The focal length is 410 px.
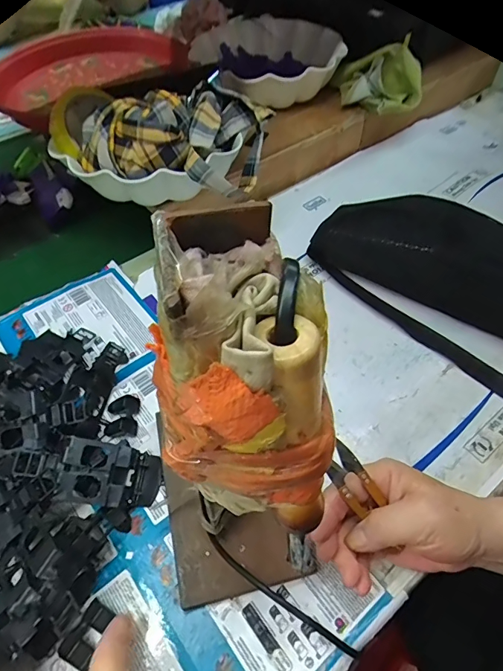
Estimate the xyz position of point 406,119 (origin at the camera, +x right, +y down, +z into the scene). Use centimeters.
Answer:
(22.7, -31.7, 60.6)

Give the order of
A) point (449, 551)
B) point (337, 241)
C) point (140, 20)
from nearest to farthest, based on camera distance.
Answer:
point (449, 551) → point (337, 241) → point (140, 20)

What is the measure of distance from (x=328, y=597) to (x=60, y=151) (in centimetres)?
50.4

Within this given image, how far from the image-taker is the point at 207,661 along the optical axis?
28.0 centimetres

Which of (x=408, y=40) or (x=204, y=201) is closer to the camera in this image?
(x=204, y=201)

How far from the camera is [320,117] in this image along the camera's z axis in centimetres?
60.7

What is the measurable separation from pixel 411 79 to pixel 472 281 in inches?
15.91

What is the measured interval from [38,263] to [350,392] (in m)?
0.461

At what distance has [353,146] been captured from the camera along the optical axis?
2.127 feet

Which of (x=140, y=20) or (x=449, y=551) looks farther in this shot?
(x=140, y=20)

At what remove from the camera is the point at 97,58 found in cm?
74.5

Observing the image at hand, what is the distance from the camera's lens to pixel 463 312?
1.405ft

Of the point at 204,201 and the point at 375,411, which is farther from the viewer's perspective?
the point at 204,201

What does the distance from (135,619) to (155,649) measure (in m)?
0.024

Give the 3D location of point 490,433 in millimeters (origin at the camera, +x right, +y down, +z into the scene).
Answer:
(216, 88, 373)

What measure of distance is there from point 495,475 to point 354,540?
0.156 meters

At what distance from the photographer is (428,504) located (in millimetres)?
267

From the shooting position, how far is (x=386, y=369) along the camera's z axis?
412mm

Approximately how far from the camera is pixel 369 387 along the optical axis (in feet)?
1.316

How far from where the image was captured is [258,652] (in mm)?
282

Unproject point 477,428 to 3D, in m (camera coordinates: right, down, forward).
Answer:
(0.205, 0.084, 0.375)

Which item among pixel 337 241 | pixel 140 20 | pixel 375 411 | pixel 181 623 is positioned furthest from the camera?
pixel 140 20

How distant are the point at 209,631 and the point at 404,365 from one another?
0.929 feet
